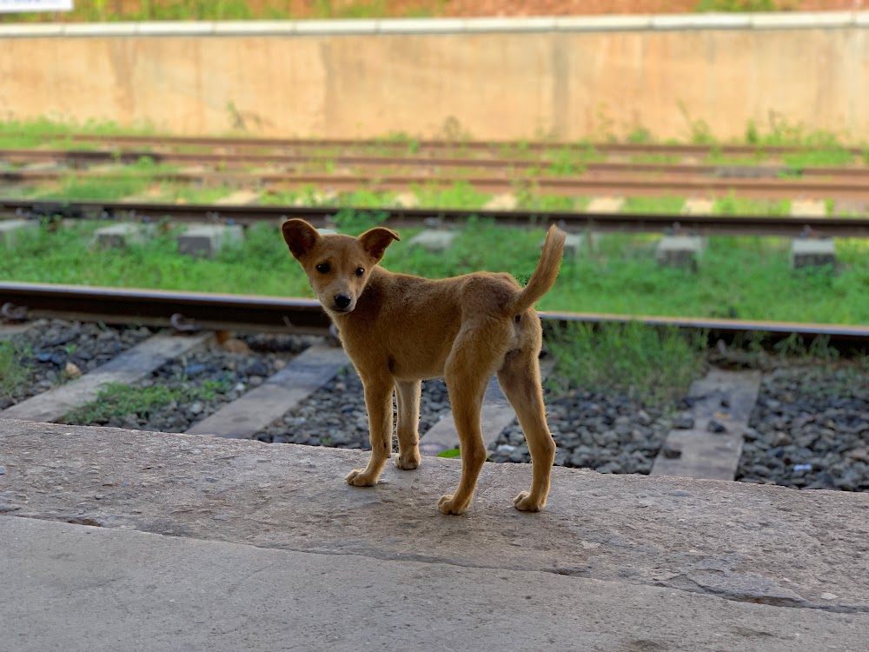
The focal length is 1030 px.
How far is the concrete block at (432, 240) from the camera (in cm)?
867.2
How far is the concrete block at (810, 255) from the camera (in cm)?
800.0
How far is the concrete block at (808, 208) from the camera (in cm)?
1025.0
